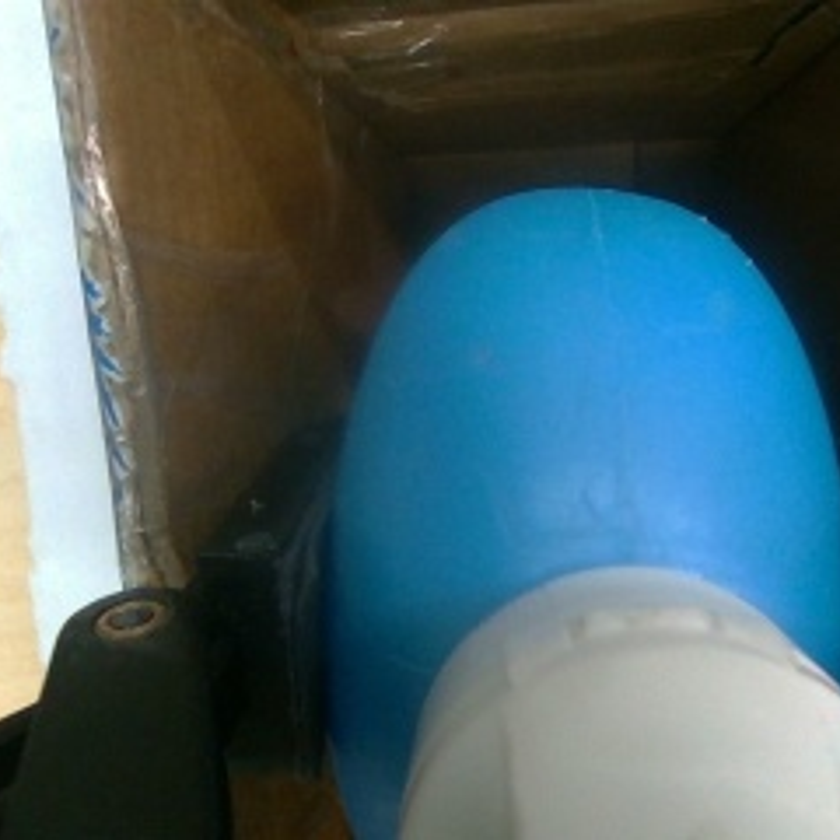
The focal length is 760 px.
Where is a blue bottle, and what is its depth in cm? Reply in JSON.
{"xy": [589, 432], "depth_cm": 7.5}
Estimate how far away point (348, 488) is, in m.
0.083
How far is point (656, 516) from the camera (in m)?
0.073
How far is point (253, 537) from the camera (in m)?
0.074
